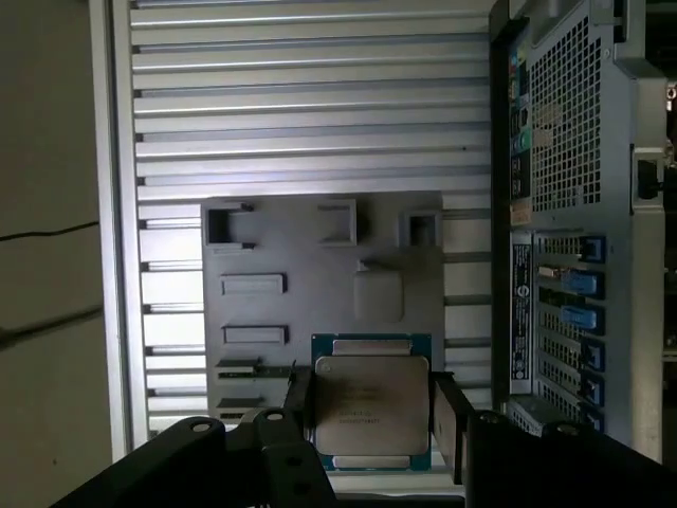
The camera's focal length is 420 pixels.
**Question:** Depth-wise, which is further back, pixel (556, 167) or the cpu at (371, 394)?
**Answer:** pixel (556, 167)

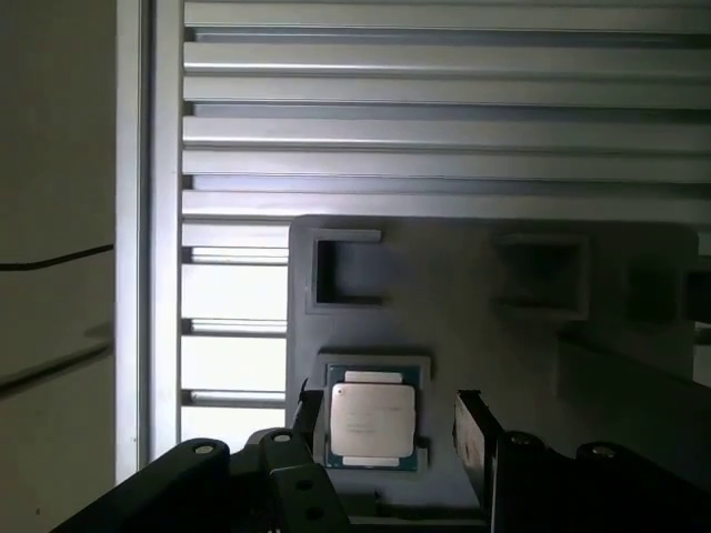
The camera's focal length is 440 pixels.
**Question:** Depth-wise, which is further back, pixel (391, 218) or pixel (301, 515)?
**Answer:** pixel (391, 218)

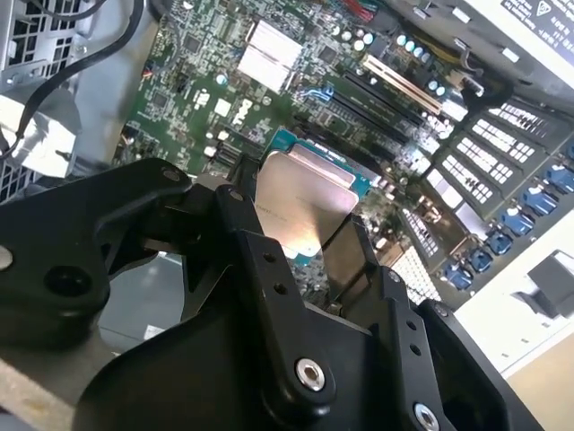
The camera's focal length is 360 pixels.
**Question:** Depth-wise, which is further back, pixel (350, 94) or the cpu at (300, 202)?
**Answer:** pixel (350, 94)

